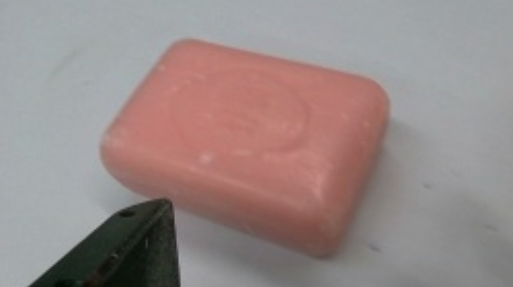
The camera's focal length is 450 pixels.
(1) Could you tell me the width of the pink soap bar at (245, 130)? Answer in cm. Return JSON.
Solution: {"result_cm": 5.4}
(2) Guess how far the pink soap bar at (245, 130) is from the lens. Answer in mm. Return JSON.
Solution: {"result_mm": 128}
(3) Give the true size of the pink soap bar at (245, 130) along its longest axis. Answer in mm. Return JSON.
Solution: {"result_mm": 77}
